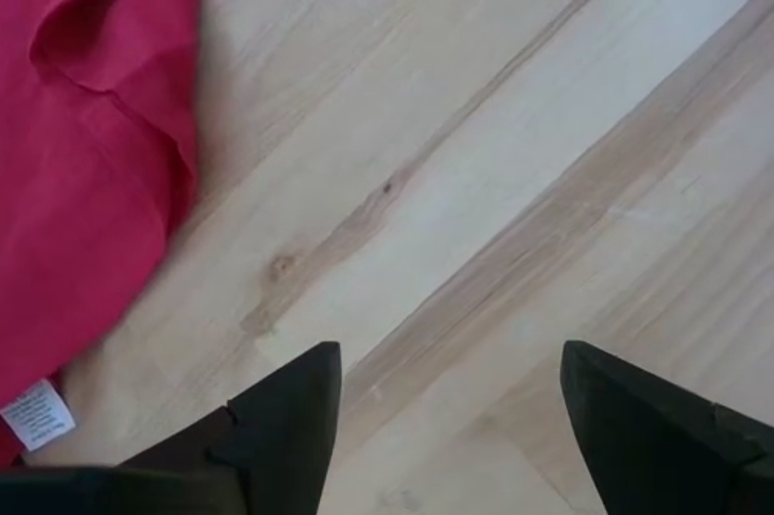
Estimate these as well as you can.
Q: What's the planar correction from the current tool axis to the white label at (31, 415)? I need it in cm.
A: It's 18.9 cm to the left and 8.3 cm down.
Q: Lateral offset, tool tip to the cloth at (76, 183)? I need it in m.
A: Looks like 0.164 m to the left.
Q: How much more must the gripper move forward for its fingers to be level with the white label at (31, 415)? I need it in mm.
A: 99 mm ahead.
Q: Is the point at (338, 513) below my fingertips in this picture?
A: Yep.
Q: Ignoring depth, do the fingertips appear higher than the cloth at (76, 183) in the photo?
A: Nope.
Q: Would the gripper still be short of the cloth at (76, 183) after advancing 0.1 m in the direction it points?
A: yep
